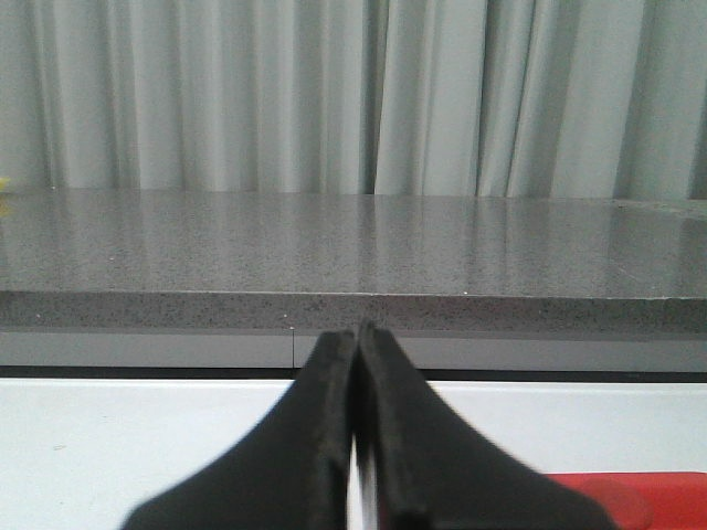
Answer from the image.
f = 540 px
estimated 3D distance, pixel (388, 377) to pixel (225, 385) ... 504 mm
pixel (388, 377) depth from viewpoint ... 98 mm
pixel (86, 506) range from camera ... 395 mm
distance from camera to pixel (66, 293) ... 549 mm
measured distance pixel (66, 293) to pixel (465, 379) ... 421 mm
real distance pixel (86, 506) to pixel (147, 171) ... 822 mm
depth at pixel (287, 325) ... 564 mm
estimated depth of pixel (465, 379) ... 583 mm
